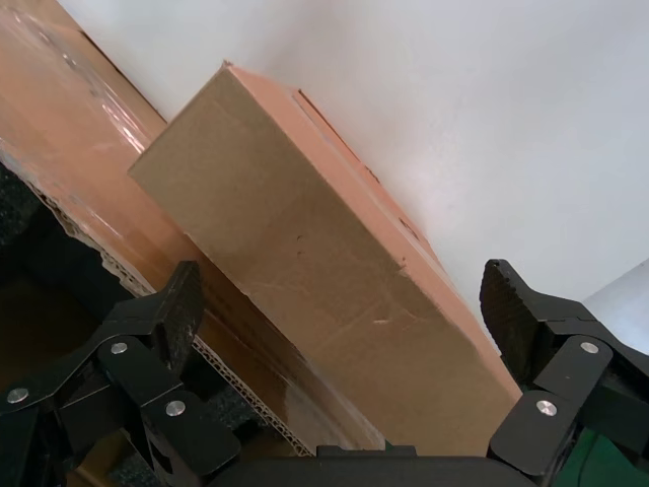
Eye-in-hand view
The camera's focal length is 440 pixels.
Of the surface at <532, 107> and the surface at <556, 332>, which one is farther from the camera?
1) the surface at <556, 332>
2) the surface at <532, 107>
Answer: 2)
What's the spatial distance between the surface at <532, 107> and the surface at <29, 399>?
1) 8.5 centimetres
2) 36.9 centimetres
3) 17.8 centimetres
Answer: 2)
distance the surface at <39, 297> and the surface at <552, 101>
1) 52.2 centimetres
2) 83.2 centimetres
Answer: 1)
Tell which is farther away: the surface at <299, 33> or the surface at <39, 297>.
1) the surface at <39, 297>
2) the surface at <299, 33>
Answer: 1)
Camera distance of the surface at <552, 101>?
1) 49.1 centimetres
2) 34.7 centimetres
Answer: 2)
i need the depth for the surface at <29, 399>
1) 4.5 centimetres
2) 8.7 centimetres
Answer: 2)
What's the distance from my viewpoint to the surface at <606, 164>?
1) 22.1 centimetres
2) 36.5 centimetres
3) 60.2 centimetres
4) 13.4 centimetres
Answer: 2)
